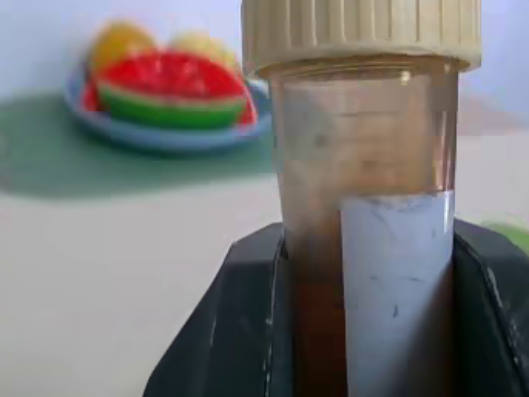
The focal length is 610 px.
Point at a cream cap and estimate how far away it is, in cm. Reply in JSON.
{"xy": [341, 6], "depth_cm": 7.4}
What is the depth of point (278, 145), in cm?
8.7
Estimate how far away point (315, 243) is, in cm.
8.1
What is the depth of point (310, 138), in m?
0.080
